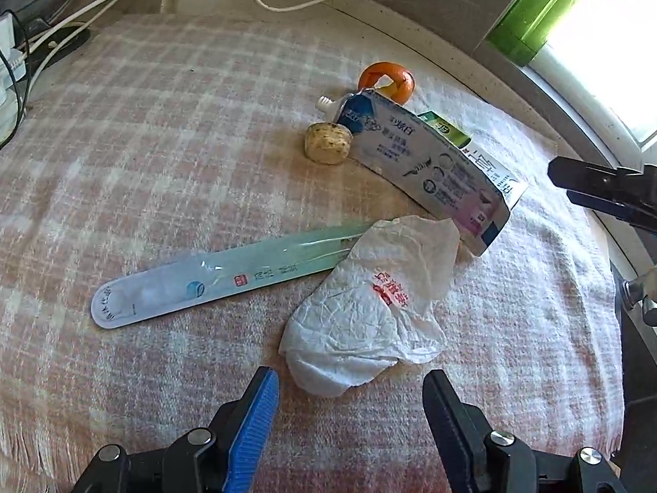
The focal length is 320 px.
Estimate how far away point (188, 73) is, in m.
0.212
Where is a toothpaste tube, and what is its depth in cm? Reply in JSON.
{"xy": [425, 174], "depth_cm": 21.0}
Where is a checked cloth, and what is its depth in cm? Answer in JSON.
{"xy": [150, 138], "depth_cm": 17.8}
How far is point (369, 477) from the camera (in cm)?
14.4
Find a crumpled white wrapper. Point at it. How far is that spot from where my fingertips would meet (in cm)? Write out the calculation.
Where the fingertips would meet: pixel (348, 378), depth ≈ 13.1 cm
Crumpled white wrapper: pixel (373, 304), depth ≈ 17.1 cm
Ahead = object depth − fingertip depth = 17.1 − 13.1 = 4.0 cm
Right of the fingertips ≈ 1.4 cm
Down from the fingertips ≈ -3.0 cm
Straight-line distance = √(ahead² + right² + down²) = √(4.0² + 1.4² + (-3.0)²) = 5.2 cm
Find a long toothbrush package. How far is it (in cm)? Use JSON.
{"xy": [223, 278], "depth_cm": 16.2}
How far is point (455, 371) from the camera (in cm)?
18.1
